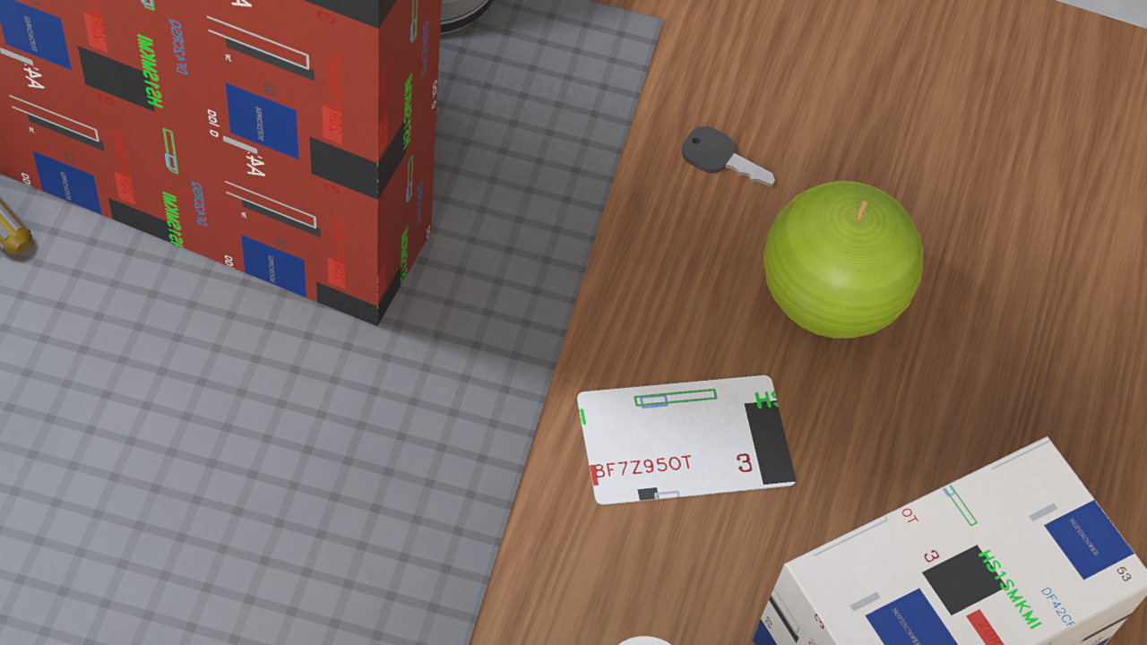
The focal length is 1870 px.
(1) Tell me the distance from the viewpoint to the card at (685, 440). No need to be exact.
Solution: Approximately 31 inches
(2) Give the depth of the key at (720, 155) relative to the camera. No need to be exact.
Solution: Approximately 34 inches
(3) What is the direct line distance between the card at (685, 440) and the key at (720, 155)? No need to be exact.
Solution: Approximately 6 inches
(4) how far away is the spot at pixel (1039, 643) from the spot at pixel (324, 305)
No need to be exact.
Solution: Approximately 13 inches
(5) Which one is more in the foreground, the spot at pixel (324, 22) or the spot at pixel (763, 260)?
Solution: The spot at pixel (324, 22)
